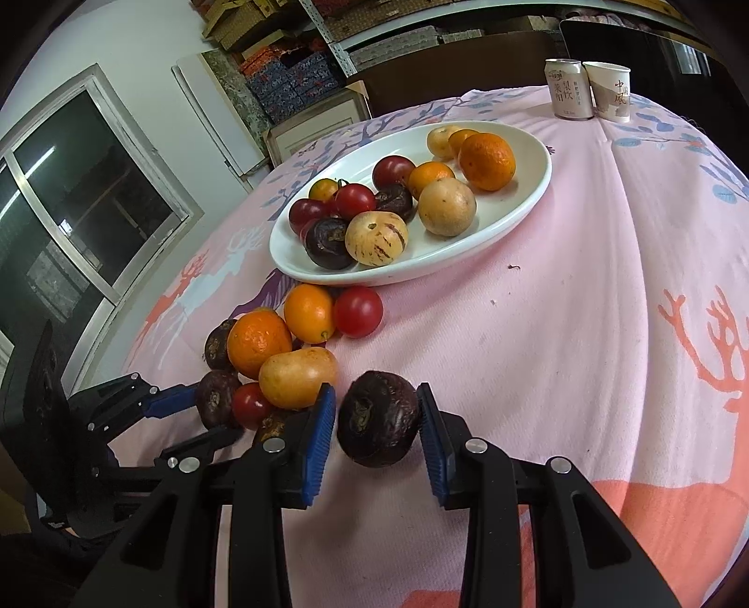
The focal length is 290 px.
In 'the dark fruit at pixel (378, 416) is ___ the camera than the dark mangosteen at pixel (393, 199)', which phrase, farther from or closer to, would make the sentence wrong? farther from
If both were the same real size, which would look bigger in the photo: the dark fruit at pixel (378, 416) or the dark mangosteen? the dark fruit
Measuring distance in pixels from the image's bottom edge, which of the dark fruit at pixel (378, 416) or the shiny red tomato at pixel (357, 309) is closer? the dark fruit
